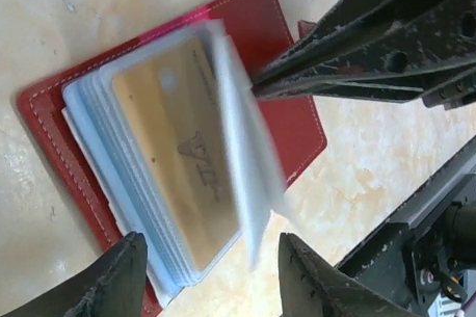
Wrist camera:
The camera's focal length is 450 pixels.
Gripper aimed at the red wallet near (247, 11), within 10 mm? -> Nope
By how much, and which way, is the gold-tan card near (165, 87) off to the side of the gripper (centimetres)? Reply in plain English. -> Relative to the jaws, the side-to-side position of the gold-tan card near (165, 87) is 1.8 cm to the left.
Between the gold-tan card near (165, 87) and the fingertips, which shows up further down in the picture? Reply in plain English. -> In the picture, the fingertips appear further down.
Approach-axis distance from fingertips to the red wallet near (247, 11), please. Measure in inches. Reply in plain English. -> The forward distance from the fingertips along the gripper's axis to the red wallet near (247, 11) is 5.3 in.
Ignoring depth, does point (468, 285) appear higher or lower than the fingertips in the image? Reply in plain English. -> In the image, point (468, 285) appears lower than the fingertips.
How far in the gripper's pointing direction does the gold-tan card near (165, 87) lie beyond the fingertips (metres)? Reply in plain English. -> For the fingertips to be even with the gold-tan card near (165, 87), the arm must advance 0.060 m.
